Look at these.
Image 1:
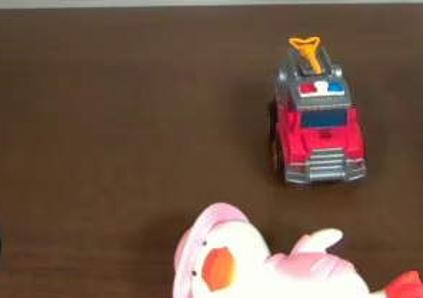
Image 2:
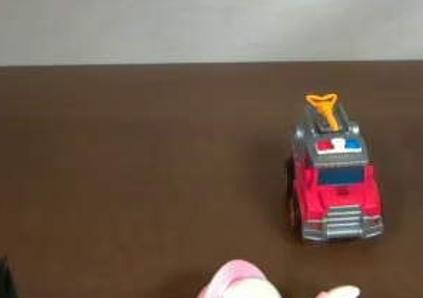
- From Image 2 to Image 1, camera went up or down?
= down
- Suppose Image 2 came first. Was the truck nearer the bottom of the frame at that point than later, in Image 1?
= yes
